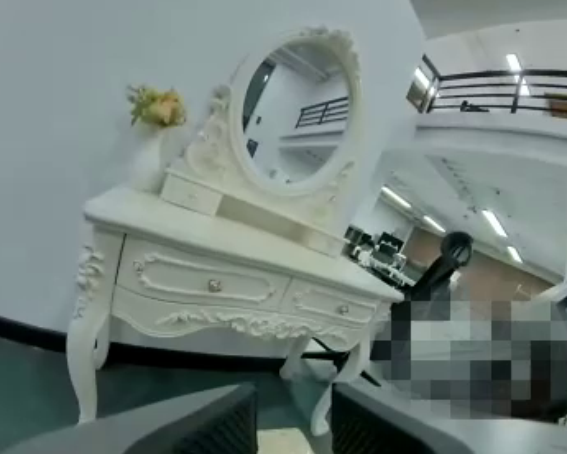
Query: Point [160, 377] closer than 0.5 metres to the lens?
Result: nope
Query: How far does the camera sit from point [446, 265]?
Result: 1.066 metres
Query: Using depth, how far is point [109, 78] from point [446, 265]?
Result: 1.531 metres
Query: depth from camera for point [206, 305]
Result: 0.541 metres
